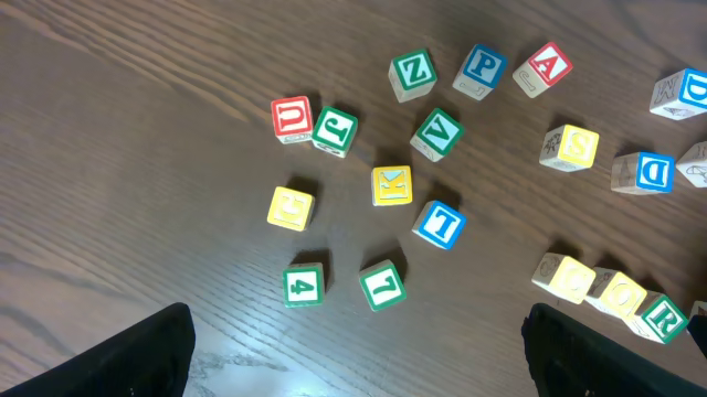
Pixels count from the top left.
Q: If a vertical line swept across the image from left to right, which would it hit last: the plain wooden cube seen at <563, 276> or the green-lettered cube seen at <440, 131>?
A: The plain wooden cube.
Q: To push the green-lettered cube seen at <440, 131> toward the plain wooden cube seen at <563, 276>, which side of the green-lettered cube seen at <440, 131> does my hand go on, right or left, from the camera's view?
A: Left.
